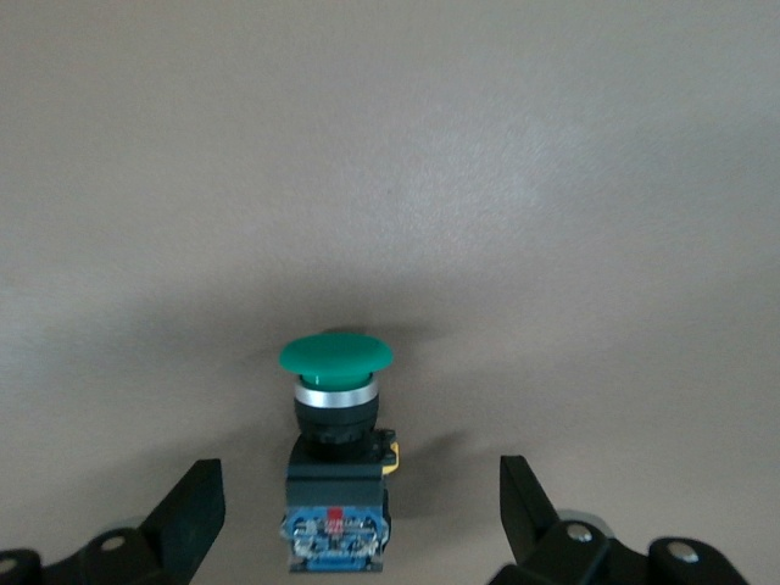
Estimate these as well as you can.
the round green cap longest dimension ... 0.04 m.
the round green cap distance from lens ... 0.16 m.
